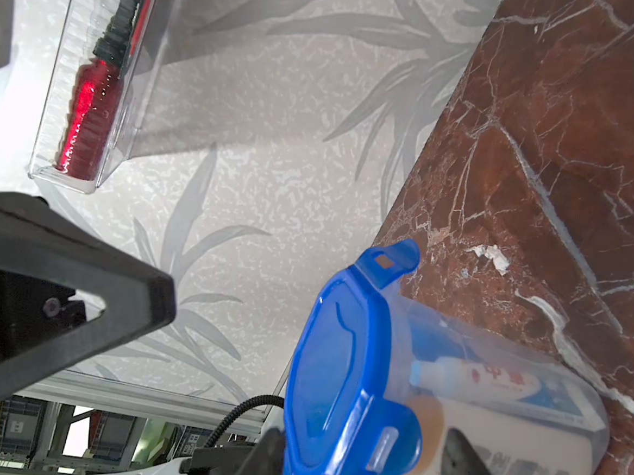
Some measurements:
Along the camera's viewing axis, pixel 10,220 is 12.9 centimeters out.
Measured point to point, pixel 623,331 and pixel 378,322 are 14.8 centimeters apart.
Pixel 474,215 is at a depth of 32.7 centimeters.
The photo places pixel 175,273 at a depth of 60.3 centimeters.
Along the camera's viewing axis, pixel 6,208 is 13.6 centimeters out.
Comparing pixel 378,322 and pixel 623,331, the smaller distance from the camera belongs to pixel 378,322.
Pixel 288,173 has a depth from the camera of 54.4 centimeters.
